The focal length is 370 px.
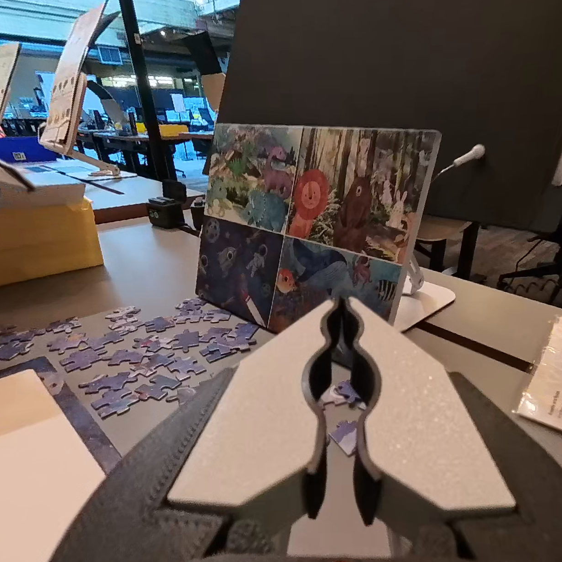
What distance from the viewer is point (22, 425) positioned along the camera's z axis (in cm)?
32.7

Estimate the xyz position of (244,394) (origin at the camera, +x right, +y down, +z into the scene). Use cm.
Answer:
(-0.8, 2.8, 8.7)

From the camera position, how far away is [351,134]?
1.187ft

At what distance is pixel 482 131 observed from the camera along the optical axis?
305 mm

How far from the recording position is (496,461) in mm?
61

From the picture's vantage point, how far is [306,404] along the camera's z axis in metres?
0.08

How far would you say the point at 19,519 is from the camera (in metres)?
0.24

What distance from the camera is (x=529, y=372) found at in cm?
31.9

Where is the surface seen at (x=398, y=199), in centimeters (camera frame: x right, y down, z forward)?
(10.6, -6.8, 32.2)

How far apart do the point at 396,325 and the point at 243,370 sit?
358 mm

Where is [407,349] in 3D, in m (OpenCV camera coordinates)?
(0.036, 0.020, 0.096)

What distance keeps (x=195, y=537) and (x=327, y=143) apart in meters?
0.37

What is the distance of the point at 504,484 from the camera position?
0.06 metres

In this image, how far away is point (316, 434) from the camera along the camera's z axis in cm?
7.3
